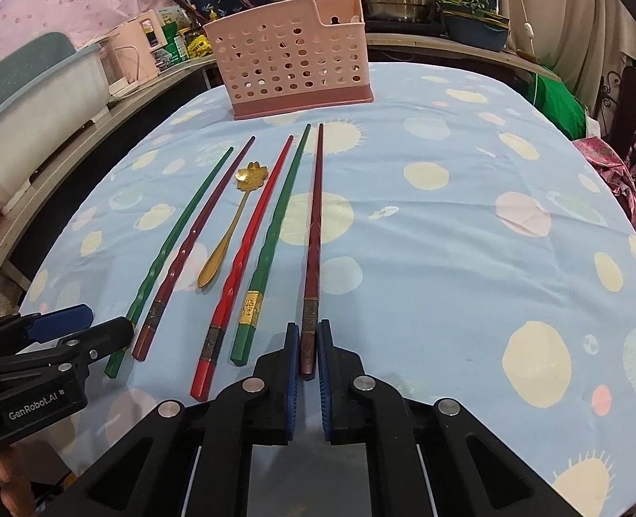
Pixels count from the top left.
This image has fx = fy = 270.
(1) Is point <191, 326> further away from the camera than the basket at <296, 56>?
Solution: No.
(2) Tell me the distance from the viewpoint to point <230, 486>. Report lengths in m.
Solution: 0.037 m.
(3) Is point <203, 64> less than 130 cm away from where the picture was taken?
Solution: Yes.
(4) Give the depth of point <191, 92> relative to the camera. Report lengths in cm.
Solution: 63.7 cm.
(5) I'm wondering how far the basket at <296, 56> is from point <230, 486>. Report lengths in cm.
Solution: 34.5 cm.
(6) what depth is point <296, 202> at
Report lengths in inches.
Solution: 7.4 in.
